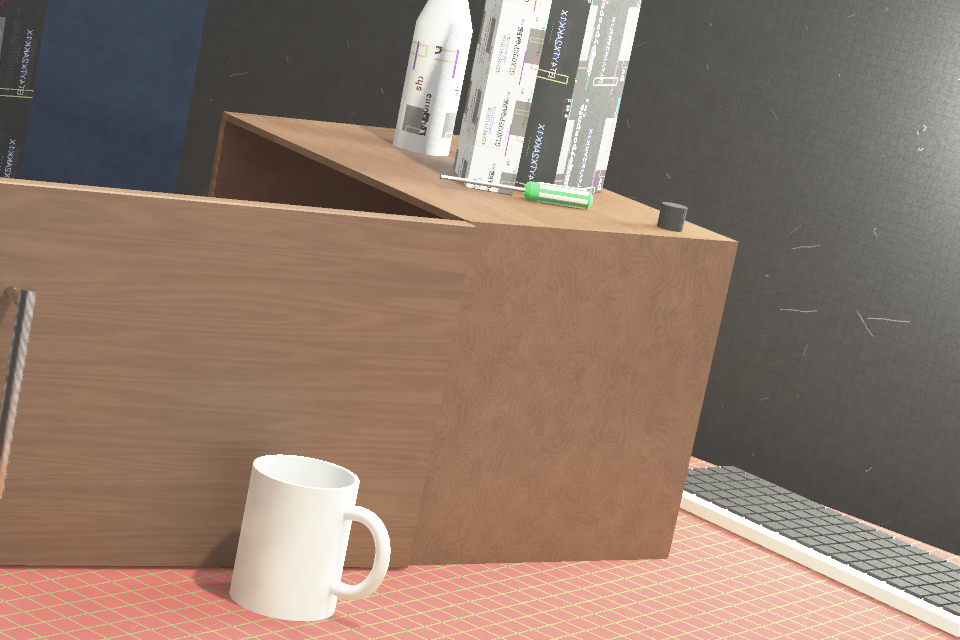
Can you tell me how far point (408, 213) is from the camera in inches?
84.27

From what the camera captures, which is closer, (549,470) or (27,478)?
(27,478)

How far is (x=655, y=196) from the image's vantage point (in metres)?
2.374

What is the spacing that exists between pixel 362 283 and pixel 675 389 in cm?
31.6

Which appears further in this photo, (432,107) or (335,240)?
(432,107)

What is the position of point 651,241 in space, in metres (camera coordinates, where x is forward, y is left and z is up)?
(1.823, -0.129, 0.059)

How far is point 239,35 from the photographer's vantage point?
2692mm

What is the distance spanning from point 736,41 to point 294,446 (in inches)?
31.75

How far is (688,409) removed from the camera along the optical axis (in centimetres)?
189.2

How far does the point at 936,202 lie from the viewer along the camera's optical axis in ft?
7.196

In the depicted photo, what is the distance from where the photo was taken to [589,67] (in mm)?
1900

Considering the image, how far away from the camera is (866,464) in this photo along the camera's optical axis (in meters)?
2.249

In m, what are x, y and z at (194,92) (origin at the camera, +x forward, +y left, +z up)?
(2.737, 0.322, 0.256)

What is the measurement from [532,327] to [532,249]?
60mm

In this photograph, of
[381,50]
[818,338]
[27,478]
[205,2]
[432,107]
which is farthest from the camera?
[205,2]

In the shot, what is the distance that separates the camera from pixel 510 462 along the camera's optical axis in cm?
180.6

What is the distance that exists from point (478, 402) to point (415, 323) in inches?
3.78
